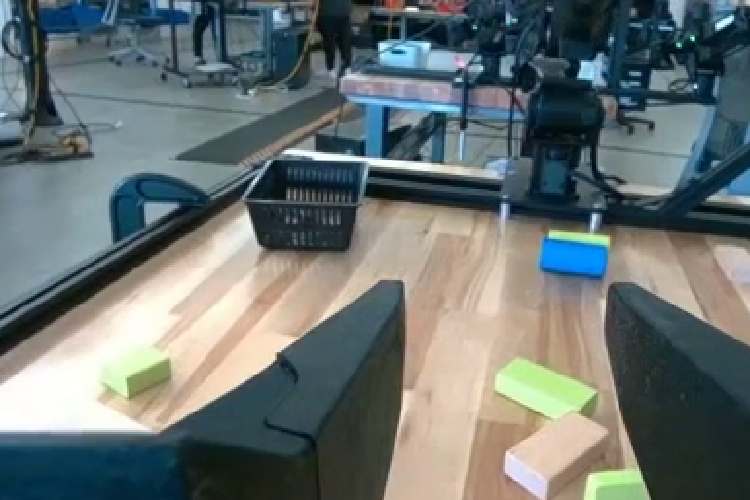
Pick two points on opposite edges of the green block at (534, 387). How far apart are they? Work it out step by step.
Actual size ≈ 6.8 cm
Edge pixels: (496, 371), (593, 412)
Apparent size = √((593 − 496)² + (412 − 371)²) = 105 px
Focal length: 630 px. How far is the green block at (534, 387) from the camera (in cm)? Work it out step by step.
Depth = focal length × actual size / apparent size = 630 × 6.8 / 105 = 40.8 cm
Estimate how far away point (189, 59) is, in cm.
487.3
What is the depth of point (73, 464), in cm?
3.5
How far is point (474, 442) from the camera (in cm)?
37.6
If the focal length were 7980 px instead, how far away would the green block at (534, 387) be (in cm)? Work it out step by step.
Depth = focal length × actual size / apparent size = 7980 × 6.8 / 105 = 516.8 cm
